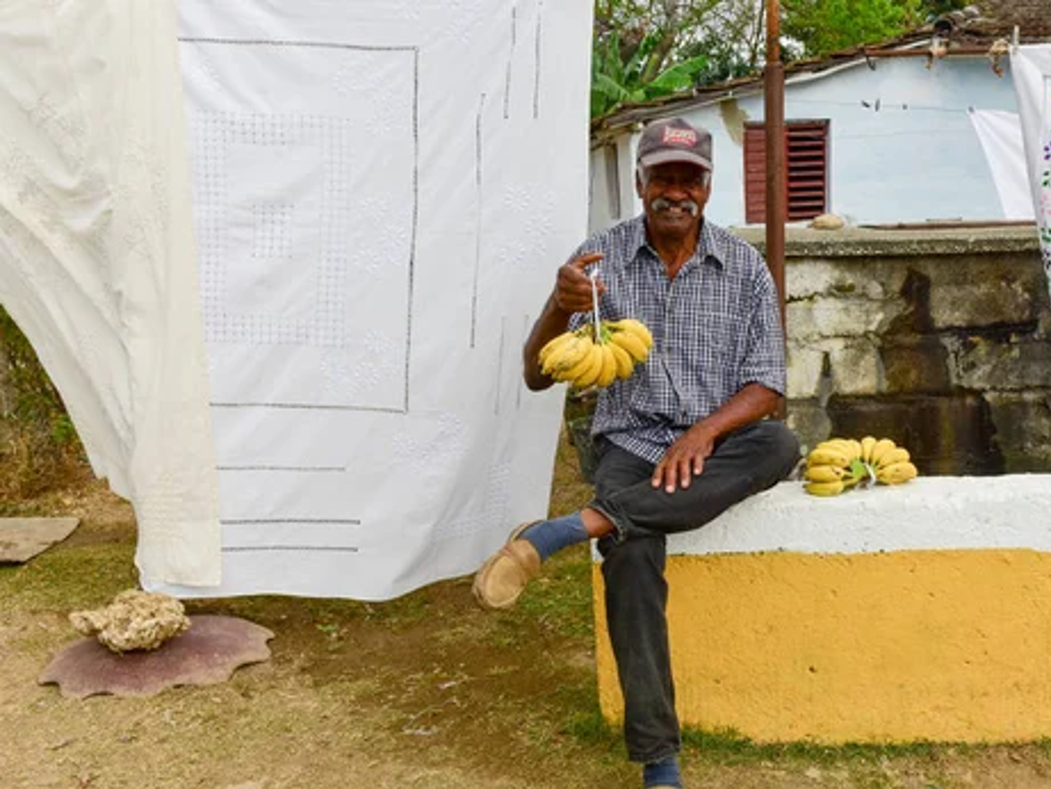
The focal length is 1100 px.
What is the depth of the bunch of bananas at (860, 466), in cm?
318.4
